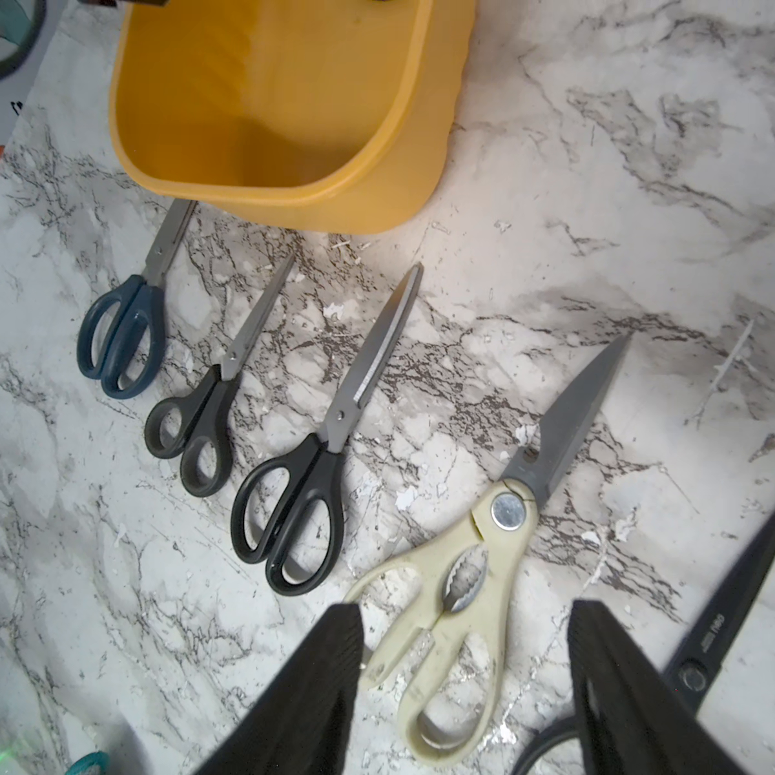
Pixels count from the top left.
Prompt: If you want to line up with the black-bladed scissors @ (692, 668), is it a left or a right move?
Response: The side of the gripper that the black-bladed scissors @ (692, 668) is on is the right.

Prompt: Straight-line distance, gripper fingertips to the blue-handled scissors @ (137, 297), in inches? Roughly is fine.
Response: The blue-handled scissors @ (137, 297) is located 11 inches from the end effector's fingertips.

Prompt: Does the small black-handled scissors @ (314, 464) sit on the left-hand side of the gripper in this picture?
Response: Yes

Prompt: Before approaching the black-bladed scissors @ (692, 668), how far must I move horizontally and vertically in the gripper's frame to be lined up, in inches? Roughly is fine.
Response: In the gripper's own frame, pointing the fingers straight at the black-bladed scissors @ (692, 668) calls for a shift of 3 inches to the right and 3 inches down.

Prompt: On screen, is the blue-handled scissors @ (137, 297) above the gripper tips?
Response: Yes.

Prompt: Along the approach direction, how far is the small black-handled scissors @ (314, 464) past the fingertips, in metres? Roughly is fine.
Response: The approach depth from the fingertips to the small black-handled scissors @ (314, 464) is about 0.12 metres.

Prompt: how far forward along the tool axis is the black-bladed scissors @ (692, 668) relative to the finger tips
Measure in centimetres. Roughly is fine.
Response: Only counting the approach direction, the black-bladed scissors @ (692, 668) is forward of the fingertip plane by 4 centimetres.

